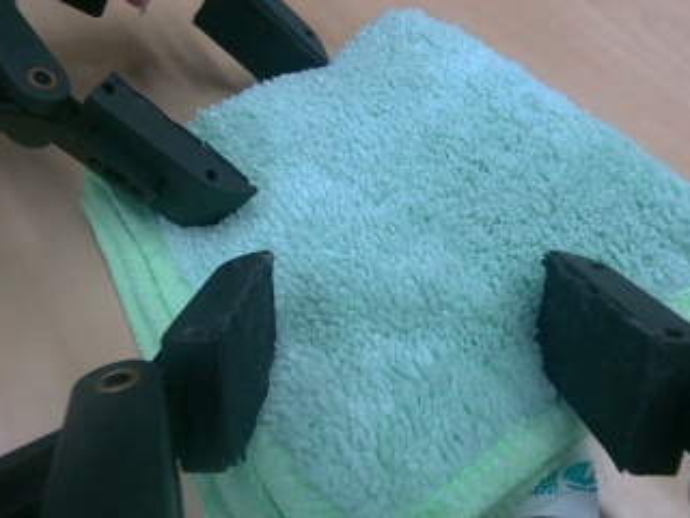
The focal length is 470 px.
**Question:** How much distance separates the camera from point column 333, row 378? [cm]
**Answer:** Its depth is about 8.5 centimetres.

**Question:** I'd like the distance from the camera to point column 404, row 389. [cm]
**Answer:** Roughly 8.3 centimetres.

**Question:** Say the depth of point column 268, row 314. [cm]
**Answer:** Approximately 8.7 centimetres.

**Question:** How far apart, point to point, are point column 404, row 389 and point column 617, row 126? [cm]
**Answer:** 11.7 centimetres

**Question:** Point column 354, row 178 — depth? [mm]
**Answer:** The camera is 113 millimetres from point column 354, row 178.

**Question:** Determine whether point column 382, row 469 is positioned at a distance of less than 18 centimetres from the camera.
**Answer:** yes

